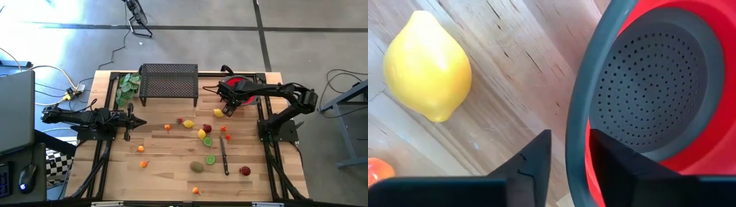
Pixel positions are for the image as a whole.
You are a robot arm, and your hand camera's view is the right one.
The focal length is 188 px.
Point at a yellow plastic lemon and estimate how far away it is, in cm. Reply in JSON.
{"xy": [426, 65], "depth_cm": 11.0}
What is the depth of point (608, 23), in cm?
7.6
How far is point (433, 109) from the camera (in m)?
0.119
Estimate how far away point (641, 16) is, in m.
0.143
